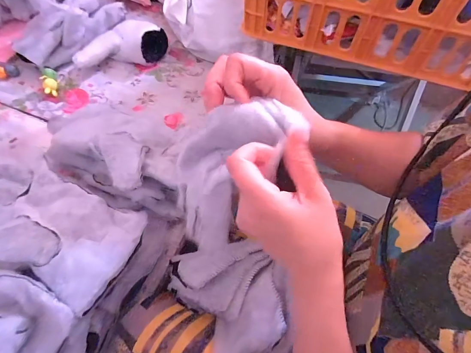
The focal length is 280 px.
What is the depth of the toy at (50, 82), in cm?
60.5
